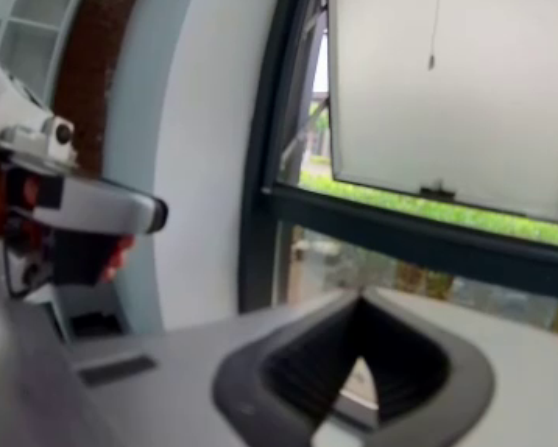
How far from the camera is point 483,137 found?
0.45 metres

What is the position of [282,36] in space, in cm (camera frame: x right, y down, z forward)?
(-2.3, -51.8, 54.8)

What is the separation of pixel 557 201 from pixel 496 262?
390 mm

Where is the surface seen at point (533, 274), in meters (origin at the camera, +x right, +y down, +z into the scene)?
(0.425, 0.120, 0.258)

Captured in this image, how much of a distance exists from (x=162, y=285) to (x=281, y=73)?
2.071 ft

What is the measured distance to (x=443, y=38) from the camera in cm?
40.0

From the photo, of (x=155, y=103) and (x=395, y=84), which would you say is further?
(x=395, y=84)

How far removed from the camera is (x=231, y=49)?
1.693 feet

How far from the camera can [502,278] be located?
0.30 m

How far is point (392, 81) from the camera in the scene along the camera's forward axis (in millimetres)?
570

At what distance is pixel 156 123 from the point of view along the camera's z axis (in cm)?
49.1

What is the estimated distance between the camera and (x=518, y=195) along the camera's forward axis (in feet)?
1.45

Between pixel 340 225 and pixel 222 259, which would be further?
pixel 222 259

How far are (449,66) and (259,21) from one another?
22.09 inches

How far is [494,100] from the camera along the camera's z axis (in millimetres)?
383

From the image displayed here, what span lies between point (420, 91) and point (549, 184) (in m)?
0.48

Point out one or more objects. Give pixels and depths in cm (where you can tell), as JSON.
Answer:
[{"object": "brick wall", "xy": [84, 81]}, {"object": "pale blind sheet", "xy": [454, 73], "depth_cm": 43.0}]

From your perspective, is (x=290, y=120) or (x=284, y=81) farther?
(x=290, y=120)
